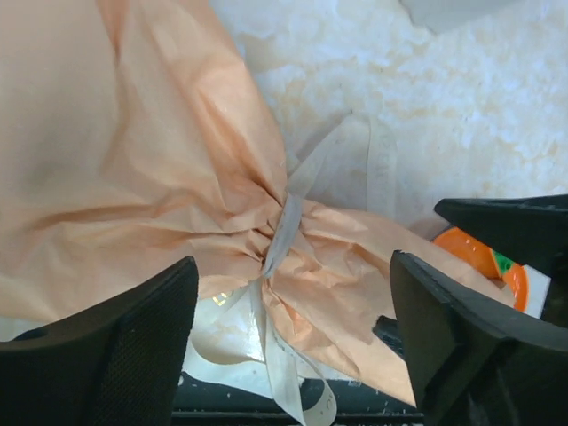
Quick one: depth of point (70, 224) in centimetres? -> 16.7 cm
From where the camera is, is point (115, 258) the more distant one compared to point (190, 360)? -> Nope
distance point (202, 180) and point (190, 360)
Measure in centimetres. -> 15.4 cm
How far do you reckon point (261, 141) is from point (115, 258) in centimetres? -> 10.0 cm
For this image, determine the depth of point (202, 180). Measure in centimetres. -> 19.9 cm
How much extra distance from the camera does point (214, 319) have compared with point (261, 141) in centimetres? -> 6.6 cm
